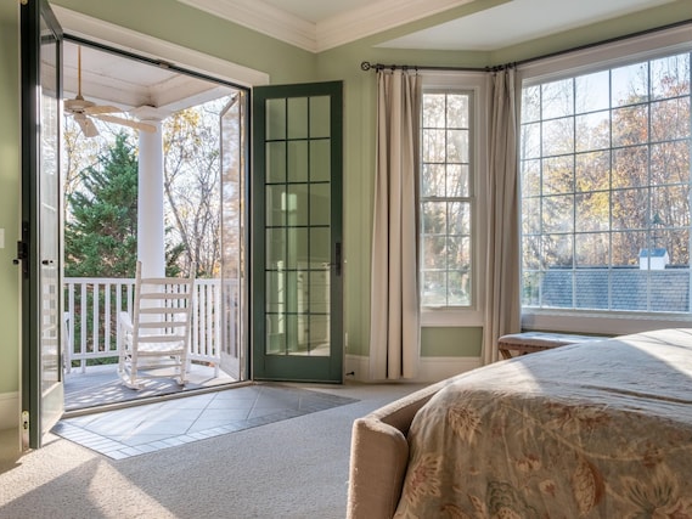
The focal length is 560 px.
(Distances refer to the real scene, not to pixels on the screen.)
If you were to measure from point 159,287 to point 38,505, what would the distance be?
154 inches

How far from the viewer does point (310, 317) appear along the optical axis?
450 centimetres

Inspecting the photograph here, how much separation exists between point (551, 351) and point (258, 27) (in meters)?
3.79

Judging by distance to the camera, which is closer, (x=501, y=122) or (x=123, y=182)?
(x=501, y=122)

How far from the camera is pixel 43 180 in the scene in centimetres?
289

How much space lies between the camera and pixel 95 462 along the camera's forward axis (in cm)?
260

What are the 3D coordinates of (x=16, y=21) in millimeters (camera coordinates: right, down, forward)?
(-1888, -1366, 3233)

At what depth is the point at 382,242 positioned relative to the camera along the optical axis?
4.53m

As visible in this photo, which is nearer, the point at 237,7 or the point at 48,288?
the point at 48,288

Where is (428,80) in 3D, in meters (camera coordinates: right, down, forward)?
(0.69, -1.48, 4.62)

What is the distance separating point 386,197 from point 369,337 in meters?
1.18

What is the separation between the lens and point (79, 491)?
225 centimetres

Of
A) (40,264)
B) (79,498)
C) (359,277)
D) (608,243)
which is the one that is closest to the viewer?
(79,498)

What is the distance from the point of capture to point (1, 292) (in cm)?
317

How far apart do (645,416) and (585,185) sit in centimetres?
358

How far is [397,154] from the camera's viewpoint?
14.8 feet

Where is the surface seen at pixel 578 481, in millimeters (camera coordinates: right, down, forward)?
(393, 376, 938)

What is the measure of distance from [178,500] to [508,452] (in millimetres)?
1571

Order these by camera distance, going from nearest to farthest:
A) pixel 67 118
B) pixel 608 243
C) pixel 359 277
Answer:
pixel 608 243 < pixel 359 277 < pixel 67 118

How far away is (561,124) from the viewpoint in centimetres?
431

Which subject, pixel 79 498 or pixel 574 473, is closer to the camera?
pixel 574 473

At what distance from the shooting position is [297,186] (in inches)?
178

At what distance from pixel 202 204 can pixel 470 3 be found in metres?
5.68
